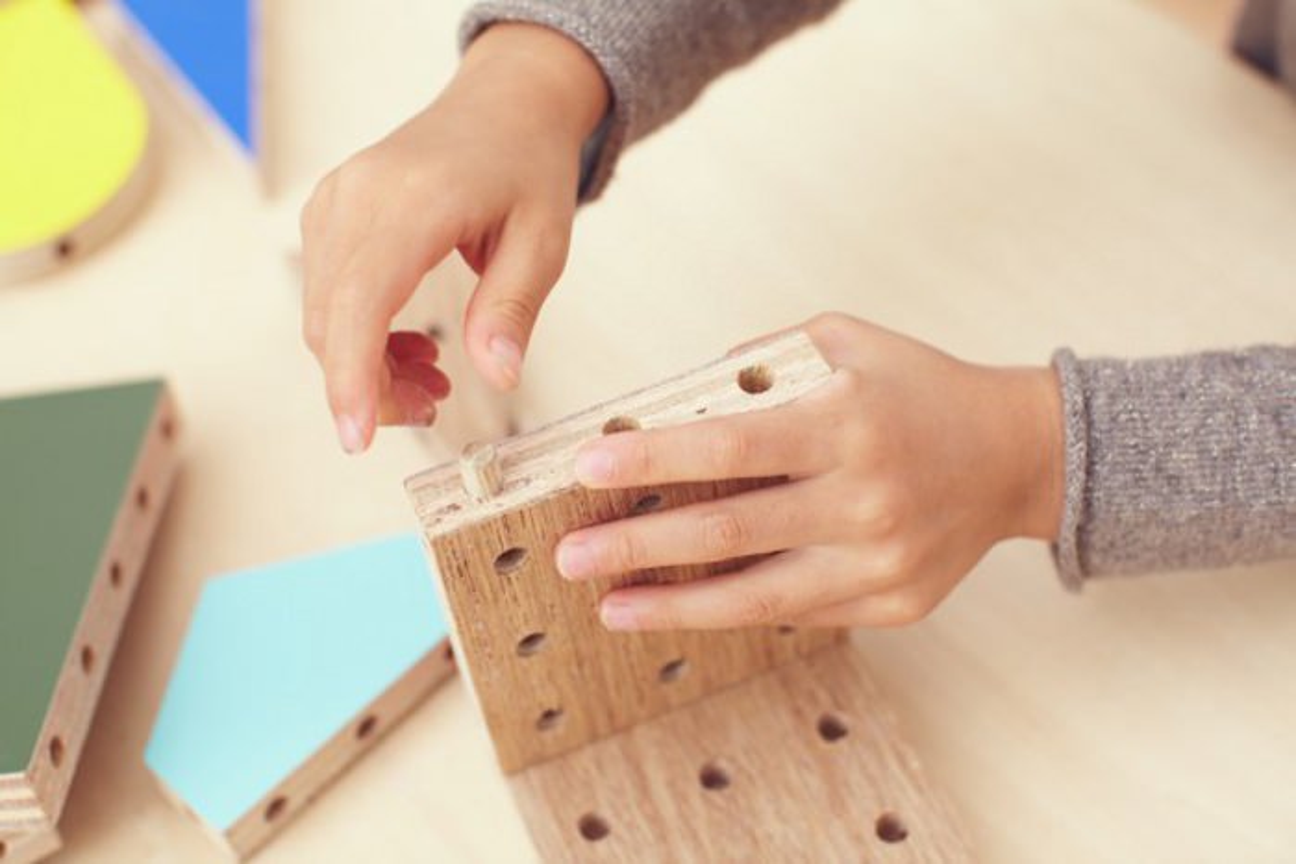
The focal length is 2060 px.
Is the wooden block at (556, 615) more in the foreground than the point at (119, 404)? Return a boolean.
true

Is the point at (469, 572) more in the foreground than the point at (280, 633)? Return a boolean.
true

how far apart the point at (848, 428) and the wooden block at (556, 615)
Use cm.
approximately 9.2 cm

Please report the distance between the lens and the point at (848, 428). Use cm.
approximately 54.5 cm

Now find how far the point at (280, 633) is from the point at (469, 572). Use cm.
approximately 11.3 cm

